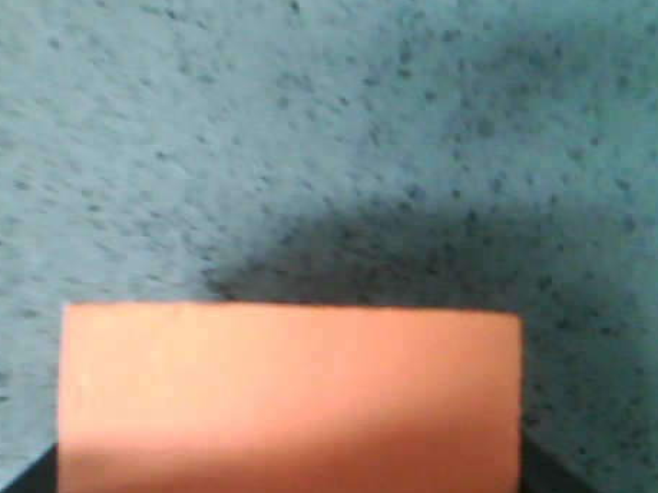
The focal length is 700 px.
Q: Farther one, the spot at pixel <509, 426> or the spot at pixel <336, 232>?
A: spot at pixel <336, 232>
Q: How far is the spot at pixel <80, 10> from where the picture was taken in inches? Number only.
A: 7.0
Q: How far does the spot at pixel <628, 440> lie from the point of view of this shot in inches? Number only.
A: 6.6
